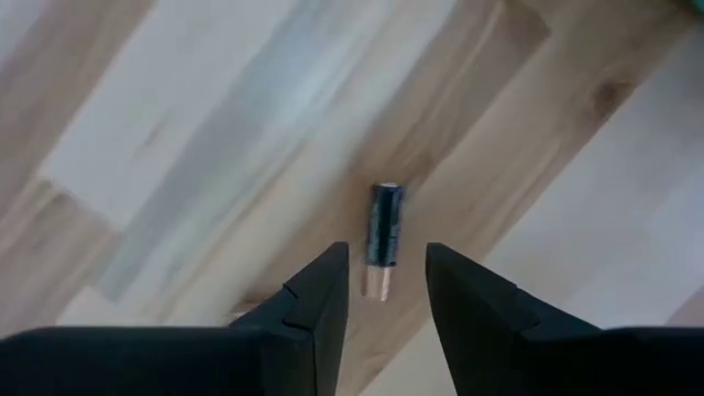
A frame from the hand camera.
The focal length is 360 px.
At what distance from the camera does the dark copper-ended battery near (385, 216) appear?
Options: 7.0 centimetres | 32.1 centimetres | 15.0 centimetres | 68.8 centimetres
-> 15.0 centimetres
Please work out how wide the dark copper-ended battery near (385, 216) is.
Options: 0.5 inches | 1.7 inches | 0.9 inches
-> 0.5 inches
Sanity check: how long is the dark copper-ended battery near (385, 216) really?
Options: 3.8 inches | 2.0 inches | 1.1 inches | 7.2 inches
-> 2.0 inches
